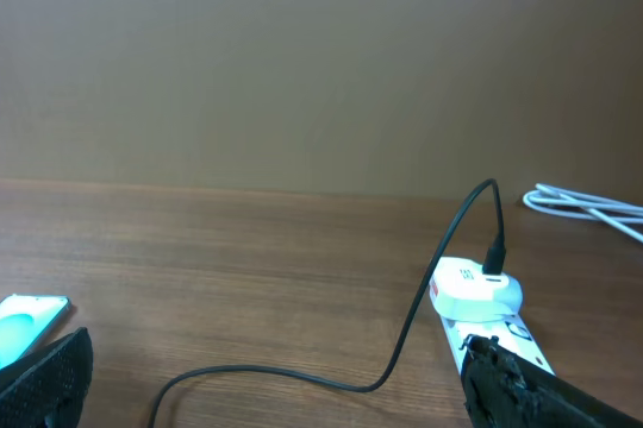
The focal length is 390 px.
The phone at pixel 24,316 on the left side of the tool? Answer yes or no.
Yes
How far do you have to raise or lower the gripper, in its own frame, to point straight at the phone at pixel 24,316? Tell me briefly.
Move the gripper 16.4 cm down.
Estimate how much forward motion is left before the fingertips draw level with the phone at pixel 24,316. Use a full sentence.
Along the gripper's pointing direction, the phone at pixel 24,316 lies ahead of the fingertips by 21.0 cm.
